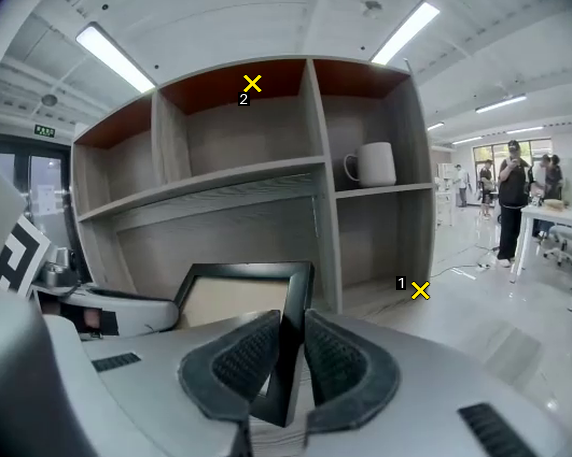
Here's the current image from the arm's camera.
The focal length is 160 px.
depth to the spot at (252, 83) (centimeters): 28.1
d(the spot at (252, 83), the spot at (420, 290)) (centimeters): 65.1
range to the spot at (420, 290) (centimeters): 34.1
